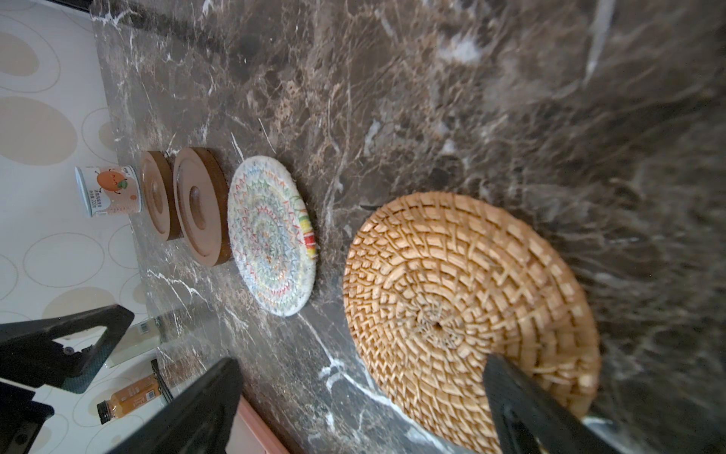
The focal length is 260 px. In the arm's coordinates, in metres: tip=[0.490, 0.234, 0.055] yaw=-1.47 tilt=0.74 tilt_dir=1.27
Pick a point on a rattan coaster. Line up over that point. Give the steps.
Rattan coaster: pixel (457, 286)
Going straight down, the gripper lands at: (405, 328)
Error right in the image: about 0.023 m
Error up in the image: about 0.027 m
Image right, in the arm's axes = (cos(yaw), sin(yaw)) = (cos(-1.47), sin(-1.47)) = (0.101, -0.995)
Image up, in the arm's axes = (-sin(yaw), cos(yaw)) = (0.995, 0.101)
Move = error right * image right + error up * image up = 0.023 * (0.101, -0.995) + 0.027 * (0.995, 0.101) = (0.029, -0.020) m
New position = tip + move = (0.490, 0.234) + (0.029, -0.020) = (0.519, 0.214) m
Distance to move = sqrt(0.029^2 + (-0.020)^2) = 0.035 m
Lined up to begin with (within 0.02 m)? 0.035 >= 0.02, so no
